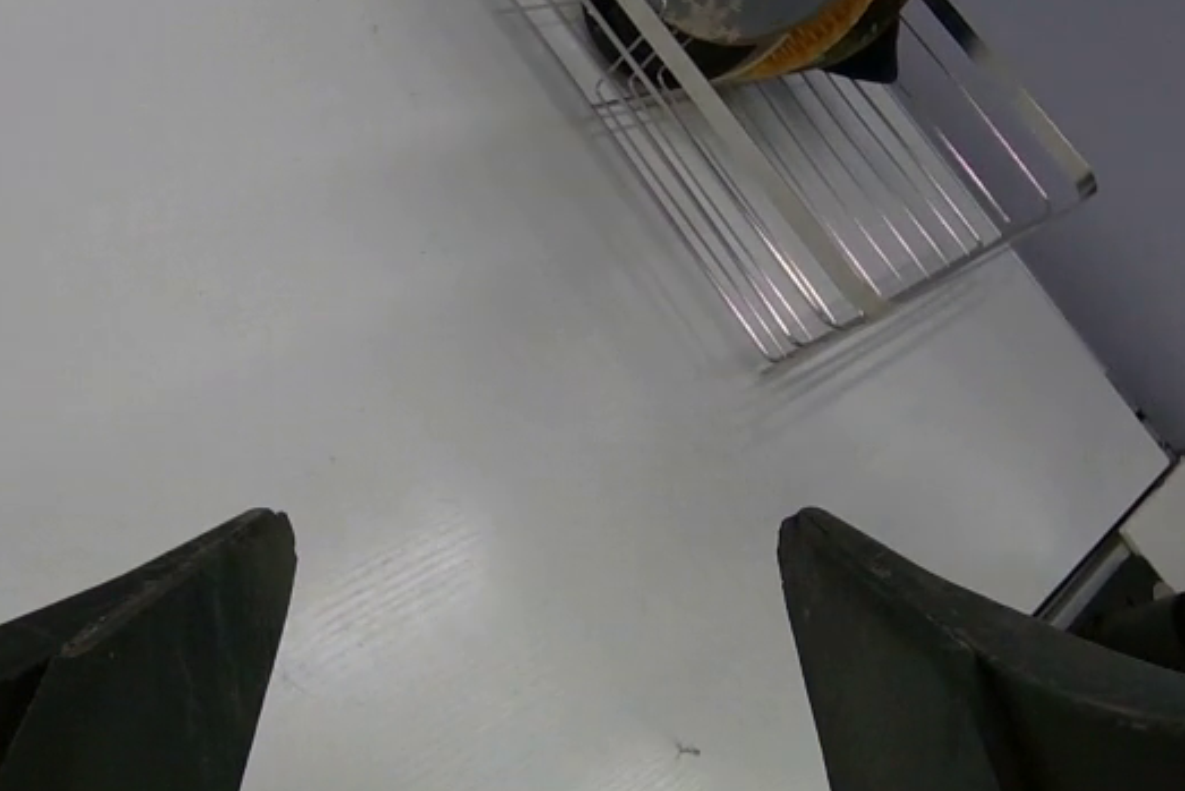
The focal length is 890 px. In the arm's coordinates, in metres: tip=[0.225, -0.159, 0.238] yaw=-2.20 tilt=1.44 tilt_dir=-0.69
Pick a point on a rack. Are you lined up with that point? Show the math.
Rack: pixel (828, 248)
Going straight down, the gripper lands at: (297, 751)
Gap right in the picture ≈ 0.213 m
Gap up in the picture ≈ 0.244 m
Picture right, in the arm's axes = (cos(yaw), sin(yaw)) = (cos(-2.20), sin(-2.20)) = (-0.589, -0.808)
Picture up, in the arm's axes = (-sin(yaw), cos(yaw)) = (0.808, -0.589)
Move = gap right · picture right + gap up · picture up = 0.213 · (-0.589, -0.808) + 0.244 · (0.808, -0.589) = (0.072, -0.316) m
New position = tip + move = (0.225, -0.159) + (0.072, -0.316) = (0.297, -0.475) m
Length of the move = √(0.072² + (-0.316)²) = 0.324 m
Lined up (within 0.02 m)? 0.324 ≥ 0.02, so no
